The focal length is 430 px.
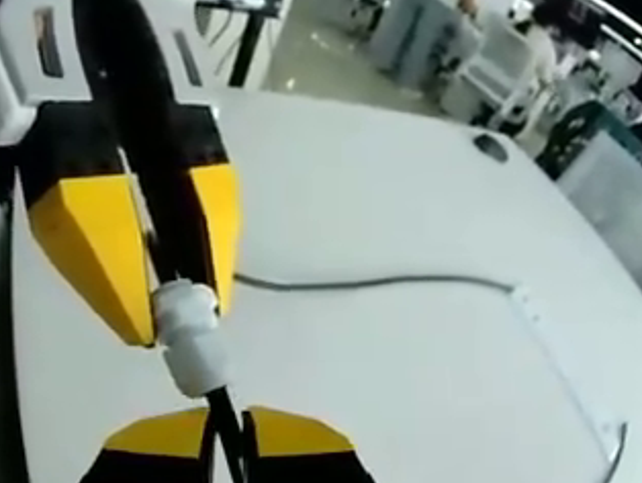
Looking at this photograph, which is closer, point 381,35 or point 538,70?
point 538,70

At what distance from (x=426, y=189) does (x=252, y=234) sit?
1.154 feet

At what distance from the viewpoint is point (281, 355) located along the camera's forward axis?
35.1cm

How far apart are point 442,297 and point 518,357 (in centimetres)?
12.9

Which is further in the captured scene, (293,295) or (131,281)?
(293,295)

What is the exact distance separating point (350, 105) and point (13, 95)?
76.2 centimetres

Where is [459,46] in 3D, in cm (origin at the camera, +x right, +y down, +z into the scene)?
(122.8, -155.1, 323.4)

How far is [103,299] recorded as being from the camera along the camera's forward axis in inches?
4.10

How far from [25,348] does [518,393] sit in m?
0.48

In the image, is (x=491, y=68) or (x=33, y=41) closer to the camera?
(x=33, y=41)

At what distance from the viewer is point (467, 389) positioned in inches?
16.26

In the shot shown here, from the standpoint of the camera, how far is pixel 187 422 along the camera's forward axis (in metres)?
0.09

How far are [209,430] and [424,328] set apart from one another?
1.269ft

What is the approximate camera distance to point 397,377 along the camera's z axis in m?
0.39

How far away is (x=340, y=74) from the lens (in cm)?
324.4

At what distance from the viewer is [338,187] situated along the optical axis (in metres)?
0.57

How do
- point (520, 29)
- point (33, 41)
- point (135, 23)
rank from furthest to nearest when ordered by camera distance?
point (520, 29), point (135, 23), point (33, 41)

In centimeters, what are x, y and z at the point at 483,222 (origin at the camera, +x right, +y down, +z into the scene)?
(27.6, -2.7, 69.6)

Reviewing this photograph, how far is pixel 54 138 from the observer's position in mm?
92

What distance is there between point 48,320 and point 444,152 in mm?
764

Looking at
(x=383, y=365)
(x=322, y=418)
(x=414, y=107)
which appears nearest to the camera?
(x=322, y=418)

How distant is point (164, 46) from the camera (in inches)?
5.22

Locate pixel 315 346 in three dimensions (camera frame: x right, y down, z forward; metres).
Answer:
(-0.002, 0.092, 0.373)
